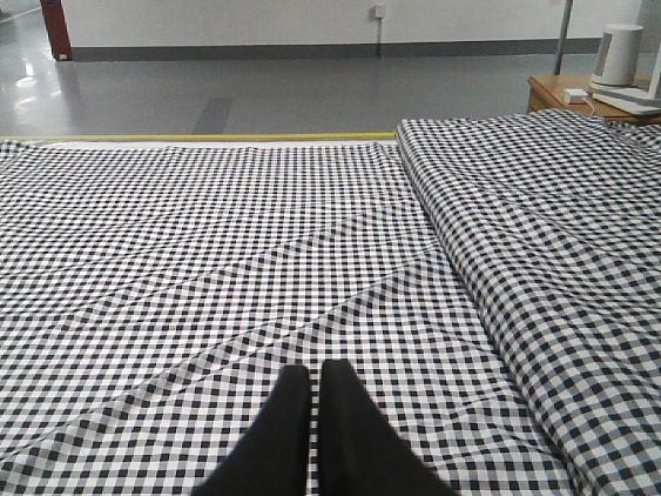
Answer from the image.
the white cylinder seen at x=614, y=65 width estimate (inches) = 4
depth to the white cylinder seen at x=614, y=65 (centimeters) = 188
